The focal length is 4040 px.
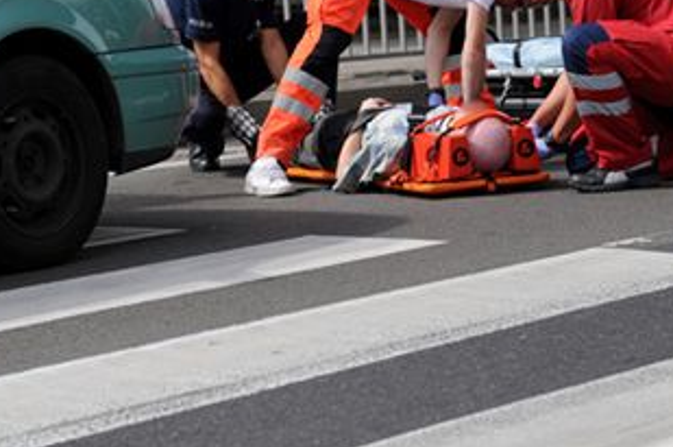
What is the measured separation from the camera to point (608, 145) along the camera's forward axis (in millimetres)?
16523

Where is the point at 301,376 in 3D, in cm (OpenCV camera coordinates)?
(-9, 37, 990)

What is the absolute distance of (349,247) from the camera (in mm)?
14161

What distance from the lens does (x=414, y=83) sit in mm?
25734

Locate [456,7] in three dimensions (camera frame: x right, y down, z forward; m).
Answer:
(0.53, -0.96, 17.97)

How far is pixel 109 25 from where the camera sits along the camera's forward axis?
14326 millimetres

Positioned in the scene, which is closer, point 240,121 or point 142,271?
point 142,271

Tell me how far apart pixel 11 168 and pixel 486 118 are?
11.4ft

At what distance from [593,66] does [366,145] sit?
4.24ft

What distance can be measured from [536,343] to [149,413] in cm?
151

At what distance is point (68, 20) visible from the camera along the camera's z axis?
13917 mm

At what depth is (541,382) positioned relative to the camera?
9.53 meters

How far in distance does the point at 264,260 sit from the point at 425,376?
13.2 ft

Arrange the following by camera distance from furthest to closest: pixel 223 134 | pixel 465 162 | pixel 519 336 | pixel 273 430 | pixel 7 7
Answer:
pixel 223 134 > pixel 465 162 > pixel 7 7 > pixel 519 336 > pixel 273 430

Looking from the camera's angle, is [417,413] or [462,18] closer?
[417,413]

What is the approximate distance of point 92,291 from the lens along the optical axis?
12.9 meters

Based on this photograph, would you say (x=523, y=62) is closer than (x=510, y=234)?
No

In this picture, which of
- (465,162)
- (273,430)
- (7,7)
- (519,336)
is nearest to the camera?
(273,430)

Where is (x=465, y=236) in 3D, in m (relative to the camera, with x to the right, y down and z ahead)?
(0.46, 0.05, 14.48)

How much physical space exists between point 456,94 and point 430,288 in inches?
227

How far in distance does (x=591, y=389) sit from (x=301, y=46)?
27.6 feet

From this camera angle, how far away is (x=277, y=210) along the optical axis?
16496mm

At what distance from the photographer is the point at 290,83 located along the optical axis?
1752 centimetres
